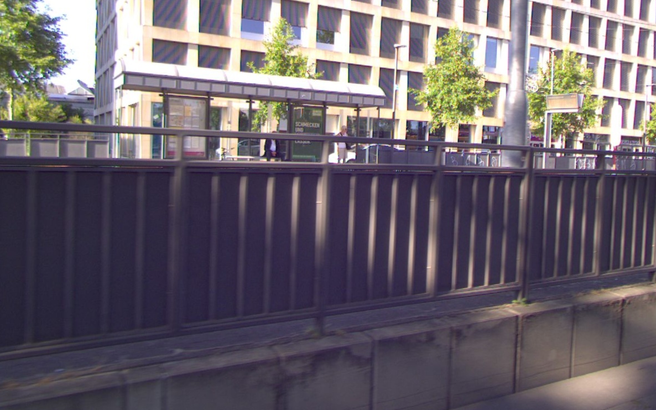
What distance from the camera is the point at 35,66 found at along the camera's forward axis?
76.4ft

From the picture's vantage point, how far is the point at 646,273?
408cm

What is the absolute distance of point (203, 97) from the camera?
17128 mm

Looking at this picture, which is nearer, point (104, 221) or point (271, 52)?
point (104, 221)

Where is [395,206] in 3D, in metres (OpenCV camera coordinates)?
(0.37, 0.00, 2.90)

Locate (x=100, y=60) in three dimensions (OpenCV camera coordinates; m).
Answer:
(-22.54, -13.85, 54.57)

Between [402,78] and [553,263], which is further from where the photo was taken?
[402,78]

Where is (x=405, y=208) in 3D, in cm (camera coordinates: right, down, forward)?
(42, 2, 294)

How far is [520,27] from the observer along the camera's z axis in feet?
11.2

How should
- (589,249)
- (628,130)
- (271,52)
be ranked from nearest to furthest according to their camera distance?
(589,249) → (271,52) → (628,130)

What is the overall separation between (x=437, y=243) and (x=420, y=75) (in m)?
42.0

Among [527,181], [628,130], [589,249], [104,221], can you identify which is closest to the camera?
[104,221]

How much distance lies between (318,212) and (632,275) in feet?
9.12

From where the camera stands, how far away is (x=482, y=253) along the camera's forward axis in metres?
3.26

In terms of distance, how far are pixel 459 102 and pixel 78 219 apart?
35692mm

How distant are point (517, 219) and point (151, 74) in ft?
43.8

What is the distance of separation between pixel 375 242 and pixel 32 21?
2735 cm

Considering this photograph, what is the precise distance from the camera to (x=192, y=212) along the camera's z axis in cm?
238

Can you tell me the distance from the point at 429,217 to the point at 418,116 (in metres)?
41.3

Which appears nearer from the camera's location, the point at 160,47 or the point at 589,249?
the point at 589,249

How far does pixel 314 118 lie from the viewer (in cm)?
1915

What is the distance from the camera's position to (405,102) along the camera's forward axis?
141 ft

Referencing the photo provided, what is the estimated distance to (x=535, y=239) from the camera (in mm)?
3438
